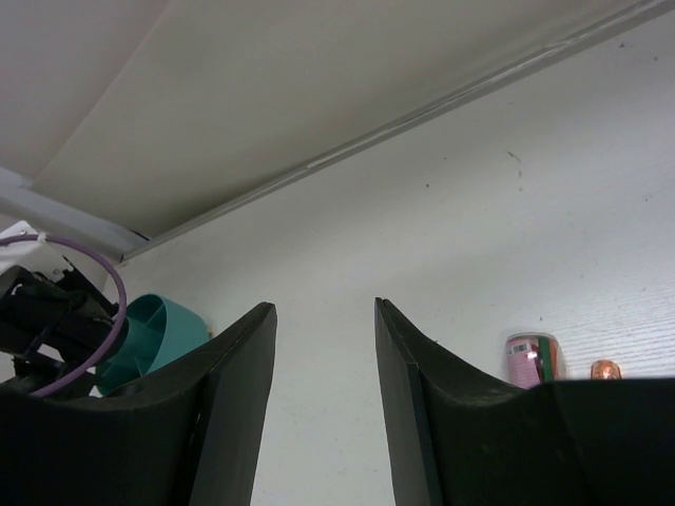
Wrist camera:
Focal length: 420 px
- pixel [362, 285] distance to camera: 521 millimetres.
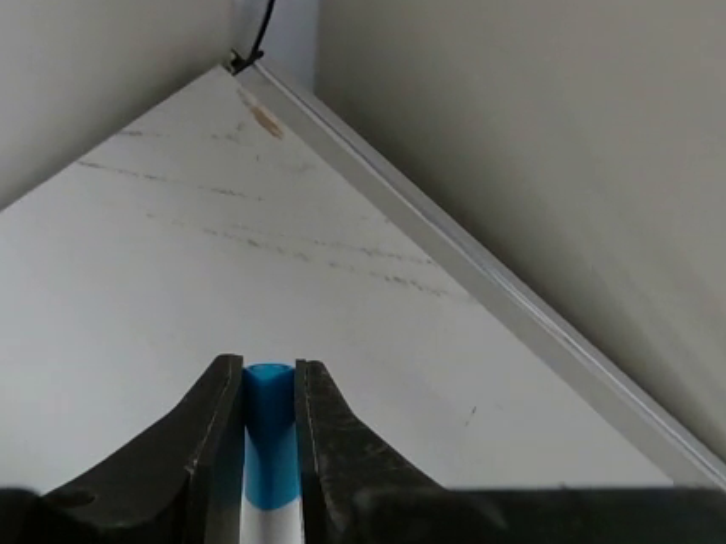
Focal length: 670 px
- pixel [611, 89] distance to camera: 382 millimetres.
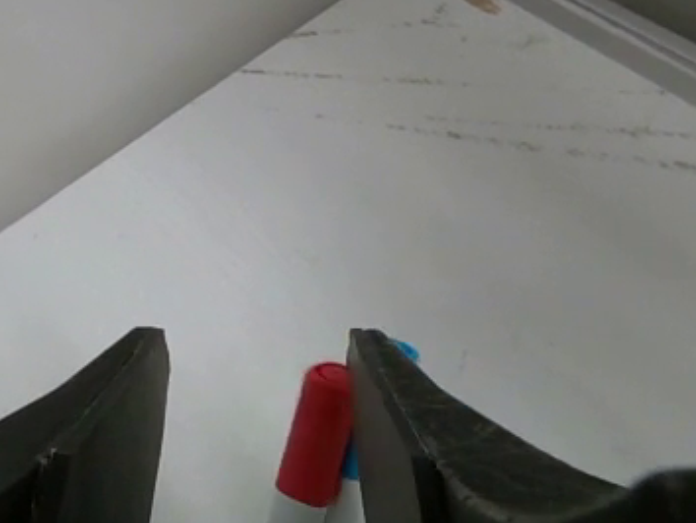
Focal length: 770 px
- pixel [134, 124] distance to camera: 405 millimetres.
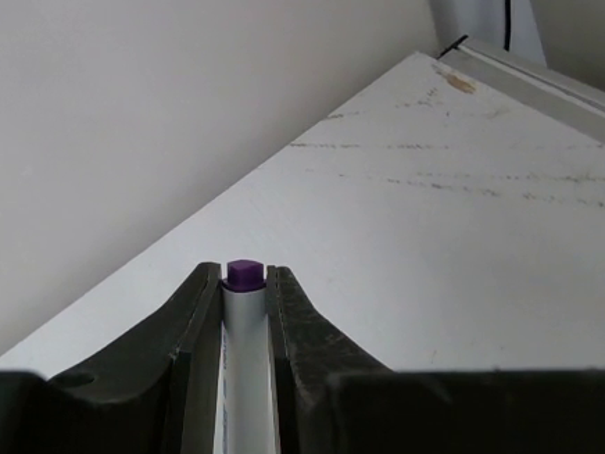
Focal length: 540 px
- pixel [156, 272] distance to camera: 390 millimetres.
